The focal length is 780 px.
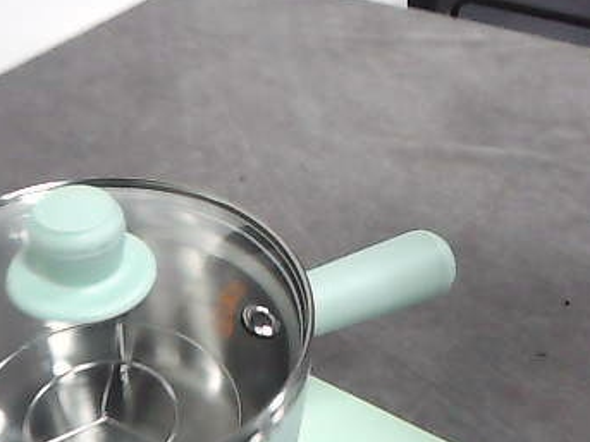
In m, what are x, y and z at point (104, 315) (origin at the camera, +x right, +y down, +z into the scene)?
(-0.060, 0.030, 0.241)

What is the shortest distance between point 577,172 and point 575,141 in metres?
0.04

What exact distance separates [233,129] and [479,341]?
11.20 inches

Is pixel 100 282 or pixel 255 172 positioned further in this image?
pixel 255 172

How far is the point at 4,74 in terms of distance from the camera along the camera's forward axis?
0.72m

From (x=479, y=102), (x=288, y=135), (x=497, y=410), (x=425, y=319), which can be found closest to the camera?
(x=497, y=410)

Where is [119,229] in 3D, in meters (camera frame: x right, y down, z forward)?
(-0.056, 0.002, 0.245)

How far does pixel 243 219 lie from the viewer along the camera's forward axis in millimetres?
314

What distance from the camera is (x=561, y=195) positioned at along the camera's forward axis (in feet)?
1.95

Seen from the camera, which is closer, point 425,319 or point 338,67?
point 425,319

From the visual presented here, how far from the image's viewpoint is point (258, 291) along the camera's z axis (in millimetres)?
303

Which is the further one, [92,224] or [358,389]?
[358,389]

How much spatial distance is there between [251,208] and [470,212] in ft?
0.51

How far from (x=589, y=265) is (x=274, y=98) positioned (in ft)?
0.98

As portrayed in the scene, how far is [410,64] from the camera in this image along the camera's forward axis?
0.76 meters

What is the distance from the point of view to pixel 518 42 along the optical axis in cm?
80.6

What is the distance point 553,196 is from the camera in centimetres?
59.2

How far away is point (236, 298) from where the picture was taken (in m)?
0.31

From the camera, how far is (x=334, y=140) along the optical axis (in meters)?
0.65

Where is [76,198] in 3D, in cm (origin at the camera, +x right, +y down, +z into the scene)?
(-7.0, -0.7, 24.6)

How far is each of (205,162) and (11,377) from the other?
330 millimetres

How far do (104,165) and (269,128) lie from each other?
0.466 ft

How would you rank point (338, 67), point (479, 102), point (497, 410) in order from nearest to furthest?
point (497, 410) < point (479, 102) < point (338, 67)
